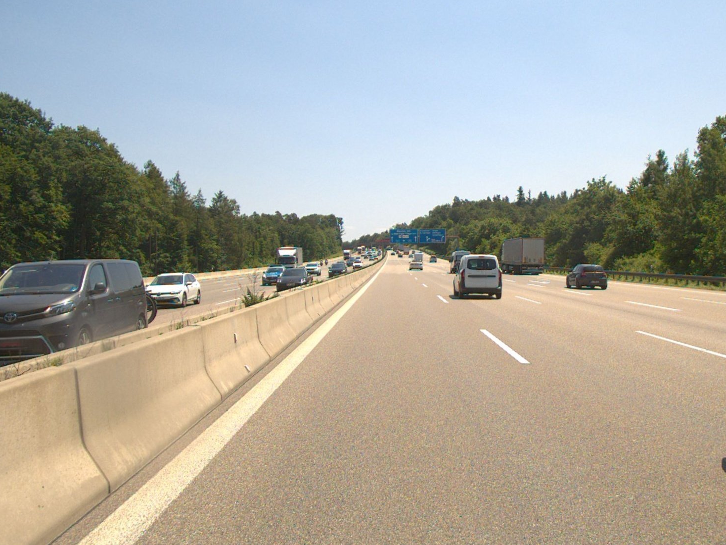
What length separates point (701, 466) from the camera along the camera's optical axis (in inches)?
240

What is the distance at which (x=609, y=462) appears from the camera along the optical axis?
6.07 metres

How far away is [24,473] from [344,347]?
32.7 feet

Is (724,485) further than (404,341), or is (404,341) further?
(404,341)

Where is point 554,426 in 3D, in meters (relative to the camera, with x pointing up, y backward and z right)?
(-1.39, -7.47, 1.81)

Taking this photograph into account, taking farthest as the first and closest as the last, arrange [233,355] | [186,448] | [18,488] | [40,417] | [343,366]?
[343,366]
[233,355]
[186,448]
[40,417]
[18,488]

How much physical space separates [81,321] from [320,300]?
8379 millimetres

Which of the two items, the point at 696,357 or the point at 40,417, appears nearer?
the point at 40,417

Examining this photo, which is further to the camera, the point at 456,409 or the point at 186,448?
the point at 456,409

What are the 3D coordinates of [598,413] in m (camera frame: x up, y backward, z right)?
(-1.38, -8.14, 2.43)

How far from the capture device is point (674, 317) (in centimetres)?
2198

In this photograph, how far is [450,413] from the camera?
8190 millimetres

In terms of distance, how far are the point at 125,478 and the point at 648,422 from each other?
484 centimetres

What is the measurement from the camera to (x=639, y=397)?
9.05m

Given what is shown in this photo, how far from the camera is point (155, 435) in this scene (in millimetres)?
6453

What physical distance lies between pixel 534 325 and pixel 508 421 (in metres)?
11.6

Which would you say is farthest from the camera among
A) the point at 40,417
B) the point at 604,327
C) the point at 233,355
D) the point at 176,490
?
the point at 604,327

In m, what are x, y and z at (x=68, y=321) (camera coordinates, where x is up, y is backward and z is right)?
(-0.87, -15.30, -5.50)

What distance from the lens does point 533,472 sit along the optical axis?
5.77 m

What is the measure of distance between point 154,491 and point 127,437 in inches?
29.5

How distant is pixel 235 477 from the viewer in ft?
19.0

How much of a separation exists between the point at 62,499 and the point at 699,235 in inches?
2640

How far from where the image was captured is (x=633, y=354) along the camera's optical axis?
1321cm
